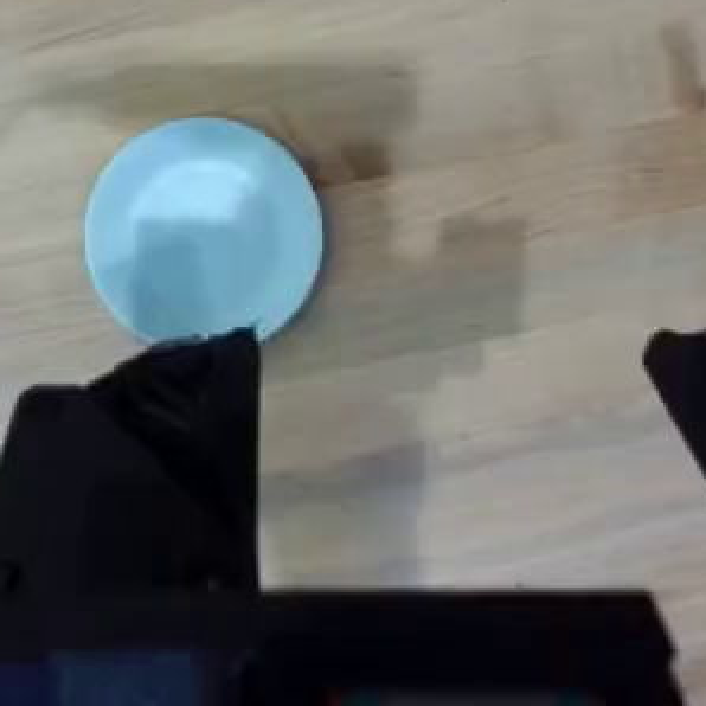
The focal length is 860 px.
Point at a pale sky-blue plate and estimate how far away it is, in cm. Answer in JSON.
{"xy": [207, 240], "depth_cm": 42.2}
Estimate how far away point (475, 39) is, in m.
0.42
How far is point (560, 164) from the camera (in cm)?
43.1
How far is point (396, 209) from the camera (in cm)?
42.9
